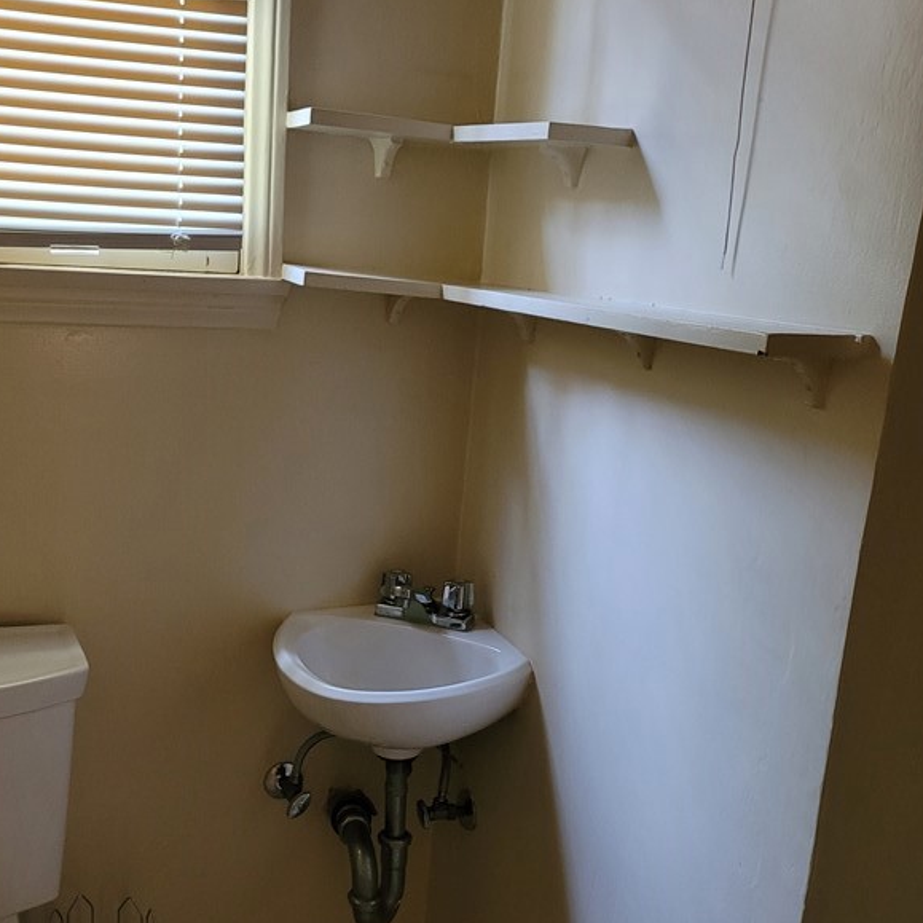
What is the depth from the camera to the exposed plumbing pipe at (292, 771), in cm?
183.6
